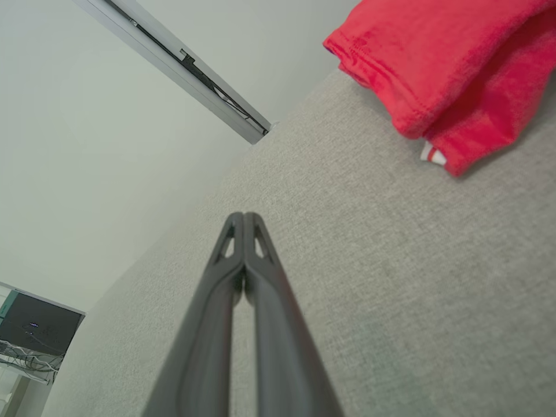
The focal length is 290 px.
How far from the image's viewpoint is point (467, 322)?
0.122 metres

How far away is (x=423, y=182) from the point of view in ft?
0.551

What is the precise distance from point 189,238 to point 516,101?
339 millimetres

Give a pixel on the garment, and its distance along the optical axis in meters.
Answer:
[462,63], 0.132 meters

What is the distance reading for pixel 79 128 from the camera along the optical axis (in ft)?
2.039

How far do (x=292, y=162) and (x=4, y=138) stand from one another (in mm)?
761

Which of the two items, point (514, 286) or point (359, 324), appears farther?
point (359, 324)

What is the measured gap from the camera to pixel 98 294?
1002 millimetres

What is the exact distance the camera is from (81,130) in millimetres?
624

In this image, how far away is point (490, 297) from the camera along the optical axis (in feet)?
0.398

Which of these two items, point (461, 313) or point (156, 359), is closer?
point (461, 313)

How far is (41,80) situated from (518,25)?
2.527 ft

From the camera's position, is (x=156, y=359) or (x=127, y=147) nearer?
(x=156, y=359)

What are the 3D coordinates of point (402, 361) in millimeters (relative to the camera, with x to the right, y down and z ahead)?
(55, 67, 130)

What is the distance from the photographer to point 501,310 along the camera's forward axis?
117 mm

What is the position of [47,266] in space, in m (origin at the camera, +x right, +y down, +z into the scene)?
(-0.779, 0.196, 0.875)

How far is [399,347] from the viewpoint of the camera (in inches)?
5.26

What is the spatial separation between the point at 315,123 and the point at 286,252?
14.9cm
